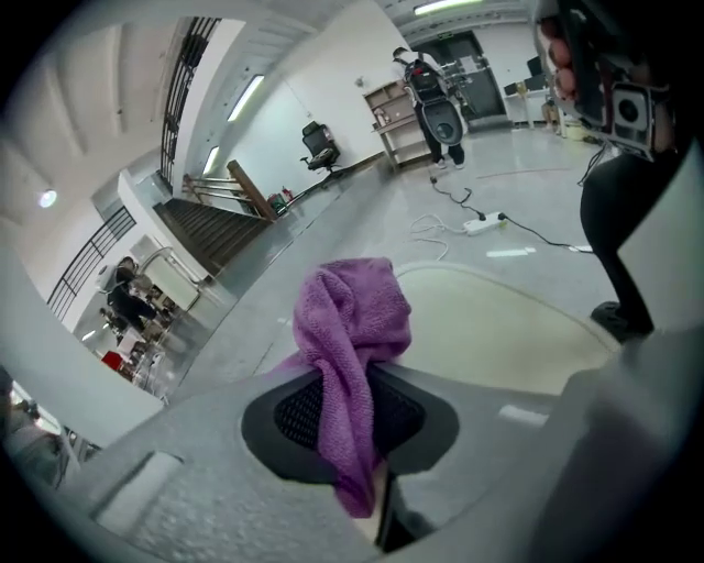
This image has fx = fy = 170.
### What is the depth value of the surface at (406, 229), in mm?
around 986 millimeters

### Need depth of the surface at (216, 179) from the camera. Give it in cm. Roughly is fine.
around 245 centimeters

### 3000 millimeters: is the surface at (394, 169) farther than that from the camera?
no

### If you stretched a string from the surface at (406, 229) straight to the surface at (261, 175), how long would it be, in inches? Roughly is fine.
around 167 inches

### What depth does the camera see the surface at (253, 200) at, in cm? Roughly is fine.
around 247 centimeters

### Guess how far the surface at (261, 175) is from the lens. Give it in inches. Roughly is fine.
around 137 inches

